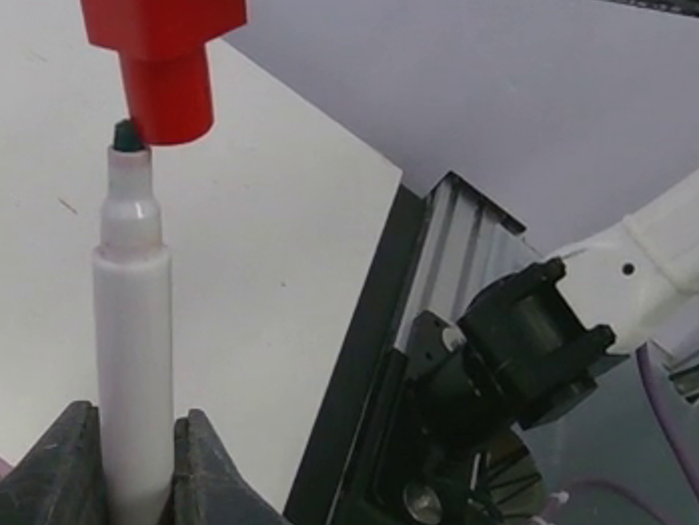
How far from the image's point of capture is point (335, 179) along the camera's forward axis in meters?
0.75

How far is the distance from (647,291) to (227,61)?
1.373 feet

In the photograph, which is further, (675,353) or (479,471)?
(675,353)

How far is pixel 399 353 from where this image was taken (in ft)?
2.13

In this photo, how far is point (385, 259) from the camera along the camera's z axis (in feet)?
2.38

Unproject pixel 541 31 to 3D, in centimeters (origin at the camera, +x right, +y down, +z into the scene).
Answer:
(15.1, -18.7, 76.9)

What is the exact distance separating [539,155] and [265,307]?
0.34 m

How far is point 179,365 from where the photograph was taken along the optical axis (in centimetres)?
52.1

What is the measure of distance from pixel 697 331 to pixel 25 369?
652 mm

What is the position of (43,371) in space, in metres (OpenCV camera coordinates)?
(-0.169, 0.060, 0.457)

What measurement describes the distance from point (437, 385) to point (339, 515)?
123 millimetres

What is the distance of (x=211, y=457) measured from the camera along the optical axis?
0.11 meters

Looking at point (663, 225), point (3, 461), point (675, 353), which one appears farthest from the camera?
point (675, 353)

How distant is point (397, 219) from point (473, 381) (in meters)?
0.23

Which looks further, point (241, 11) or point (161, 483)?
point (161, 483)

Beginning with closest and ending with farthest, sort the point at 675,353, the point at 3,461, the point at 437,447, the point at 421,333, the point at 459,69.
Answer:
the point at 3,461, the point at 437,447, the point at 421,333, the point at 459,69, the point at 675,353

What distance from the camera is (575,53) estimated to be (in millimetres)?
773

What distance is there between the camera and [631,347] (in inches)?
20.63

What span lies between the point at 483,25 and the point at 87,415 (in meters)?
0.70

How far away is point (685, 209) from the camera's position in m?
0.50

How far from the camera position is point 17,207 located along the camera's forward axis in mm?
519

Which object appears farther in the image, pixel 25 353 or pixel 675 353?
pixel 675 353

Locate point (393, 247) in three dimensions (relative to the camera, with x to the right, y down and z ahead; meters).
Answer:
(0.033, -0.011, 0.744)
